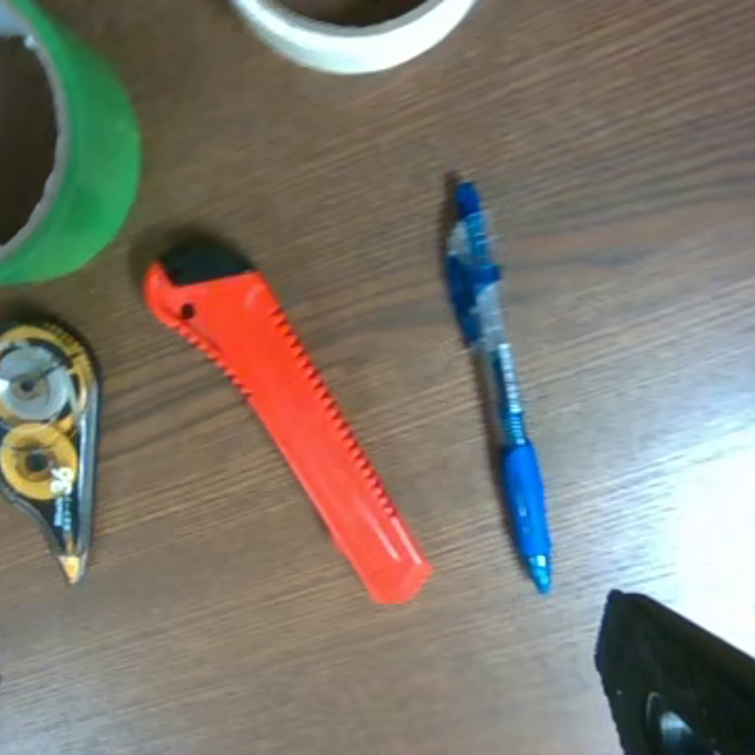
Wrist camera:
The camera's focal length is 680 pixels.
If the image were flipped vertically, which would be further left, the red box cutter or the white tape roll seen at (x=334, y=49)? the red box cutter
Making a two-panel strip of the red box cutter and the white tape roll arranged as they are in the photo, which panel goes on the left, the red box cutter or the white tape roll? the red box cutter
To drag a selection box from the center of the white tape roll to the center of the red box cutter in top-origin pixel coordinates, would the y displacement be positive or negative? positive
